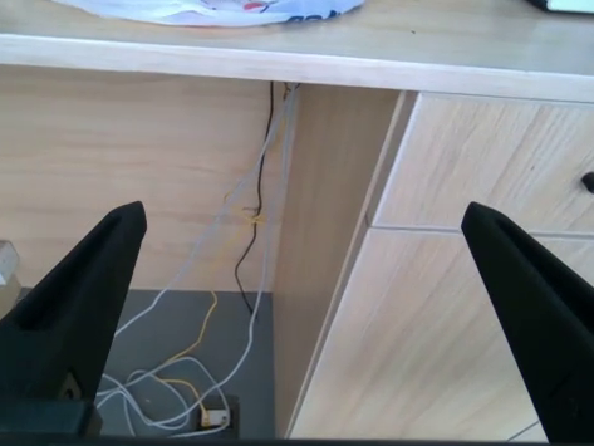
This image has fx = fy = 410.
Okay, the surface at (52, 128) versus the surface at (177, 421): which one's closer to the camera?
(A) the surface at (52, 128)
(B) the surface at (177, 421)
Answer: A
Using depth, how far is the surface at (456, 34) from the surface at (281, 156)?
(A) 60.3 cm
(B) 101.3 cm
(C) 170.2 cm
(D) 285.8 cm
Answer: A
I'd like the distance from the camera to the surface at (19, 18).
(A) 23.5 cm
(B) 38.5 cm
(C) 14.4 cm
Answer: A
